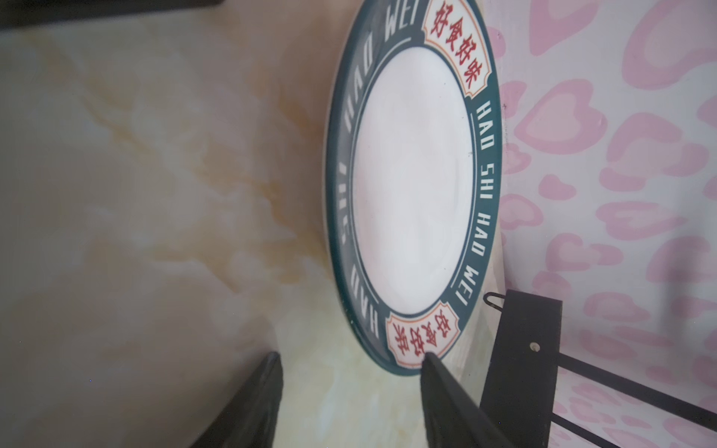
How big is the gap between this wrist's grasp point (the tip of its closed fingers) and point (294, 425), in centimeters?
4.1

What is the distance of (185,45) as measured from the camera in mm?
69

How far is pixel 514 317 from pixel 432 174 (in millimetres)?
205

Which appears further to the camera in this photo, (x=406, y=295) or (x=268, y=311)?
(x=406, y=295)

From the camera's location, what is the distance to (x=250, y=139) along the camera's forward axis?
0.274 feet

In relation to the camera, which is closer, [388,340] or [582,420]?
[388,340]

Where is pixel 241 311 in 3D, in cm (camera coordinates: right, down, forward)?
(-3.7, 2.8, 8.7)

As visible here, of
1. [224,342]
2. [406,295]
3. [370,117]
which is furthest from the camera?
[406,295]

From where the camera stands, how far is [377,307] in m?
0.13

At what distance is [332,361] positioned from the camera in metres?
0.12

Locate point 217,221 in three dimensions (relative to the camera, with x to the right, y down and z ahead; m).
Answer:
(-0.041, -0.001, 0.079)

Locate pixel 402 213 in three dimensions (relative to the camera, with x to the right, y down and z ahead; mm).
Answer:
(31, -6, 148)

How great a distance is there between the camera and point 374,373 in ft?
0.49

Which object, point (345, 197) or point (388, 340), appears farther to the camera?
point (388, 340)

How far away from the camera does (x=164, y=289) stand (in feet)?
0.23

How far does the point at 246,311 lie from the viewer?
88mm

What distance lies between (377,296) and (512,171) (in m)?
0.29

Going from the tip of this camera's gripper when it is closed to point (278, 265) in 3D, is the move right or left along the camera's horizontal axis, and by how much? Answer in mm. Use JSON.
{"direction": "left", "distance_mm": 26}

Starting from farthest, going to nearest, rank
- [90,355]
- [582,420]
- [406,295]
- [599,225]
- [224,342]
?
[582,420] → [599,225] → [406,295] → [224,342] → [90,355]

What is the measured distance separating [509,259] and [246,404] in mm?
439

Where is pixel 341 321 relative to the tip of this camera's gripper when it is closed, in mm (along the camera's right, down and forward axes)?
(-3, -6, 30)

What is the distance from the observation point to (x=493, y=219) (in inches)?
8.66

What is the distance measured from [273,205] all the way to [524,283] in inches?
18.16

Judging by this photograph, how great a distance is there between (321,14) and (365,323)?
0.383ft

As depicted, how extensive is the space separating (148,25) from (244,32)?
26mm

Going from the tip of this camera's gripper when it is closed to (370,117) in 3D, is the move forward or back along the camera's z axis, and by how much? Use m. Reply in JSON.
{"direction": "forward", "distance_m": 0.024}

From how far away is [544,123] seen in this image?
275 mm
